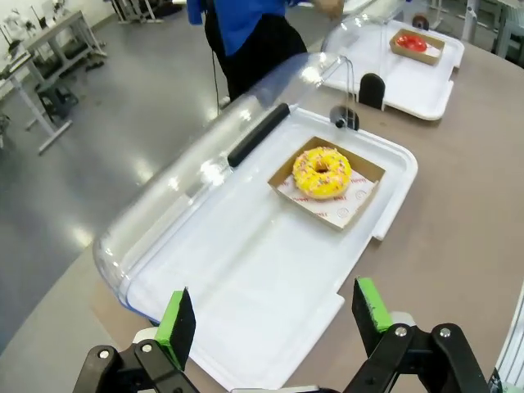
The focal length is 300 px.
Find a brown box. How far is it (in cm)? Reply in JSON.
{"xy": [361, 165], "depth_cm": 46.4}
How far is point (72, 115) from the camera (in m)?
2.58
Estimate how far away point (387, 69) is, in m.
0.63
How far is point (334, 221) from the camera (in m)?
0.43
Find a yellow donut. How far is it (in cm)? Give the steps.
Location: (321, 169)
Opposite edges: (296, 182), (349, 164)
Span in the image = √((349 - 296)² + (182 - 164)²) = 56 px
Physical span ≈ 9.0 cm
Distance = focal length · physical span / span in the image = 300 · 9.0 / 56 = 48.2 cm
